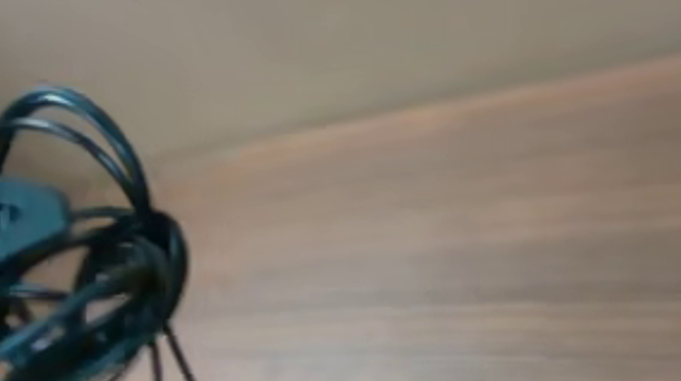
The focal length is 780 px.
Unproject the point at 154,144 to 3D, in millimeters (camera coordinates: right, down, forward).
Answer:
(-216, -51, 936)

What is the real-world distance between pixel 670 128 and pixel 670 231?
96mm

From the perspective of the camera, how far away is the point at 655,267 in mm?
422

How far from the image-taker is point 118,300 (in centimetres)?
26.2

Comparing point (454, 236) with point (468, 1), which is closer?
point (454, 236)

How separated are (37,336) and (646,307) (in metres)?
0.305

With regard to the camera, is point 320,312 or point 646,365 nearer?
point 646,365

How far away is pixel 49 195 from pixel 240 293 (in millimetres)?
363

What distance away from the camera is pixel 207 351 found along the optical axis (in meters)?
0.593

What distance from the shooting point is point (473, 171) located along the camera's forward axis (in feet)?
1.921

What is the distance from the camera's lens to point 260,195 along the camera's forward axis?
737 millimetres

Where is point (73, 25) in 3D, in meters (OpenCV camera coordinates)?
(-0.276, -0.170, 0.843)

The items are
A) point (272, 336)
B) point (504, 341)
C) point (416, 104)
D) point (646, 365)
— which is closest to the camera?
point (646, 365)

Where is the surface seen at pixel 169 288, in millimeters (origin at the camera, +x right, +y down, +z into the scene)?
(-57, 33, 262)

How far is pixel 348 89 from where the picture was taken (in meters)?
0.746

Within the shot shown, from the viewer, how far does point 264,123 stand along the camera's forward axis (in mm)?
829

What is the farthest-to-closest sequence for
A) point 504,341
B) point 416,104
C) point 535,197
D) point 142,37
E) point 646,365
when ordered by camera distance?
point 142,37 → point 416,104 → point 535,197 → point 504,341 → point 646,365

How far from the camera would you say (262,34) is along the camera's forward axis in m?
0.743

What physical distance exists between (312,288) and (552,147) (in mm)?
203

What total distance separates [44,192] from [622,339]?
0.951ft

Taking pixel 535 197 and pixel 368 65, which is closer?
pixel 535 197

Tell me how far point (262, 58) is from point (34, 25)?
277mm

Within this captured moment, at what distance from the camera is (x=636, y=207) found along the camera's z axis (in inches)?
18.32
